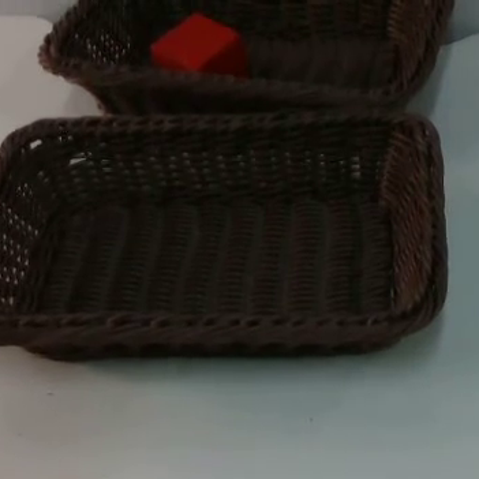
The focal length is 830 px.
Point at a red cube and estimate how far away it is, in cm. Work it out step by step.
Position in the image: (202, 45)
Edges: (156, 39), (245, 47)
Apparent span = √((245 - 156)² + (47 - 39)²) = 89 px
Real span ≈ 6.5 cm
Distance from the camera = focal length · real span / apparent span = 830 · 6.5 / 89 = 60.6 cm
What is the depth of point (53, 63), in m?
0.608
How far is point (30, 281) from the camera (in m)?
0.535
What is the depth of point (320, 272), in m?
0.536
